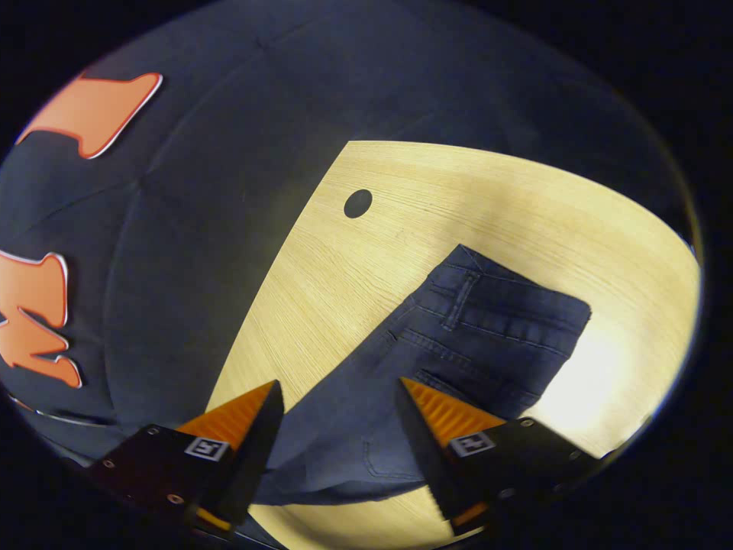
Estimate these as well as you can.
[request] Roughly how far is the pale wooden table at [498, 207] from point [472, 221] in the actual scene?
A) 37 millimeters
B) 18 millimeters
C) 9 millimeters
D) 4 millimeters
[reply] A
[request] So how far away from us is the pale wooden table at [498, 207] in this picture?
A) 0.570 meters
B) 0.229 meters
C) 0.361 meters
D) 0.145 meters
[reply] B
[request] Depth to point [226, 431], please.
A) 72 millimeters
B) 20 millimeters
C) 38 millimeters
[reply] A
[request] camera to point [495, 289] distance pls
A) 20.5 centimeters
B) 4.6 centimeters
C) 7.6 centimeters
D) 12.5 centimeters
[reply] A
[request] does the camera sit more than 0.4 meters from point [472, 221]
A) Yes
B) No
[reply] B
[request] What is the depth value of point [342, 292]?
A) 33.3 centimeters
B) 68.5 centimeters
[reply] A
